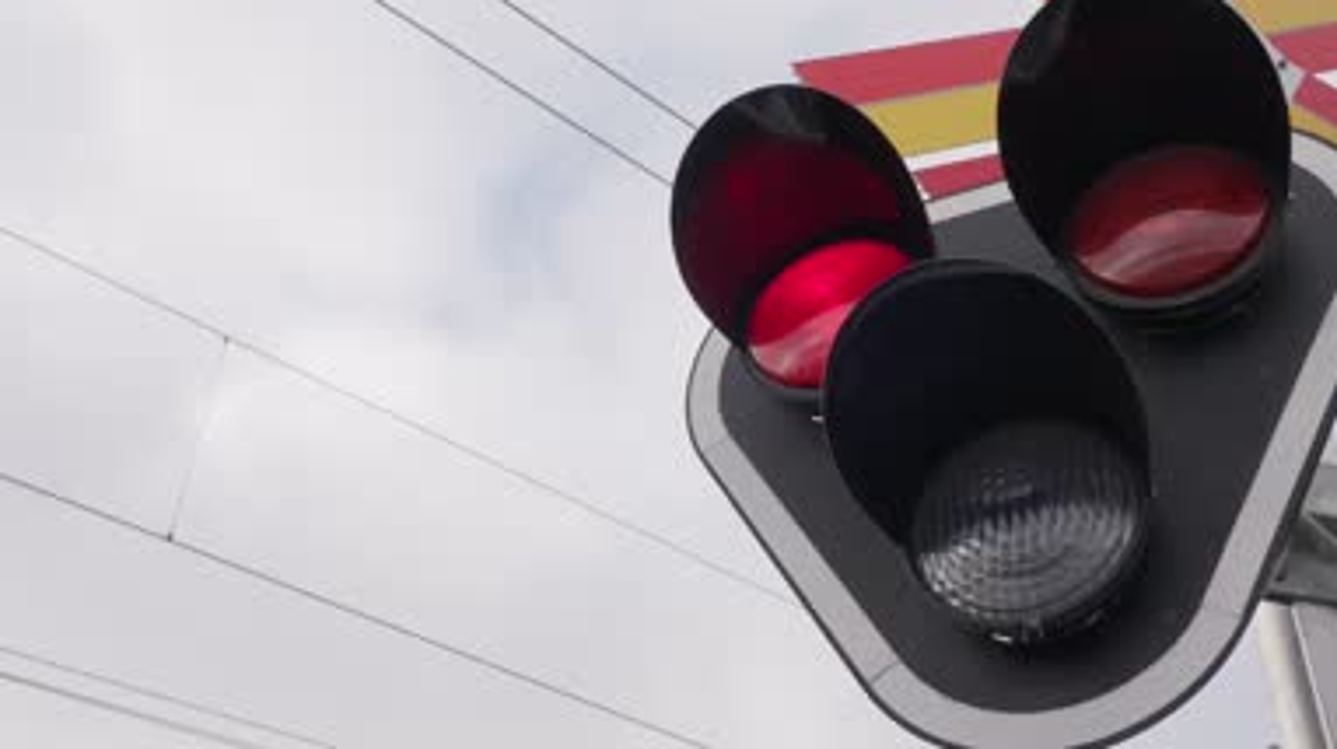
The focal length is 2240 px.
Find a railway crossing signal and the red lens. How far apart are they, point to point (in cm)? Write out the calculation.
Railway crossing signal: at (1030, 365), depth ~ 191.0 cm
Red lens: at (1170, 222), depth ~ 200.6 cm
Gap in the image plane ~ 18.5 cm
Depth gap = 200.6 - 191.0 = 9.6 cm
Straight-line distance = sqrt(gap in the image plane**2 + depth gap**2) = sqrt(18.5**2 + 9.6**2) = 20.8 cm
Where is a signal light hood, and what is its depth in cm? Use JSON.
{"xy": [974, 386], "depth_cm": 194.7}
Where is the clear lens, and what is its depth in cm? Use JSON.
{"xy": [1030, 530], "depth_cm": 186.5}
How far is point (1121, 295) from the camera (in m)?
2.00
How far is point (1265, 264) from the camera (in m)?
1.96
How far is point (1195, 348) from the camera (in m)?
1.99
